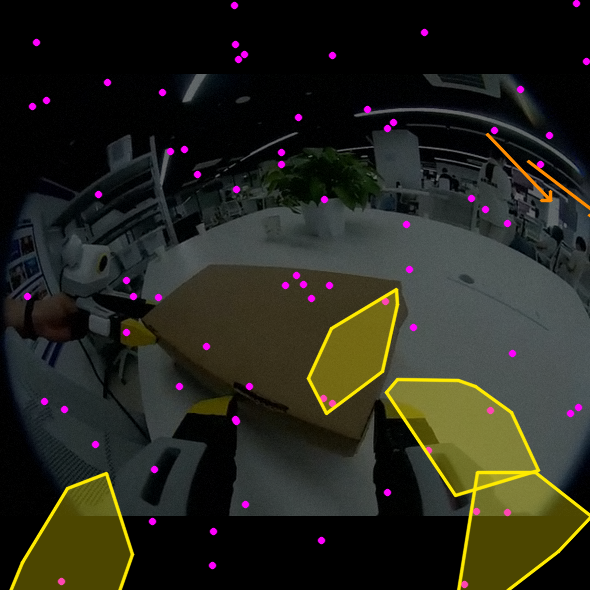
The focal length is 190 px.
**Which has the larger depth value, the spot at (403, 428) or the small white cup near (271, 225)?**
the small white cup near (271, 225)

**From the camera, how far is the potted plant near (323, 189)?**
43.0 cm

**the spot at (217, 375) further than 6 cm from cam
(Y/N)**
Y

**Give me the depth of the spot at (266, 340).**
13.5 cm

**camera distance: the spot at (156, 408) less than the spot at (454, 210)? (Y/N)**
Y

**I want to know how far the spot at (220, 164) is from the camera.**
438.5 cm

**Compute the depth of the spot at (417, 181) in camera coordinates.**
366.3 cm

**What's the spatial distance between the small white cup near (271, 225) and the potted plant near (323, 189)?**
26.3 cm

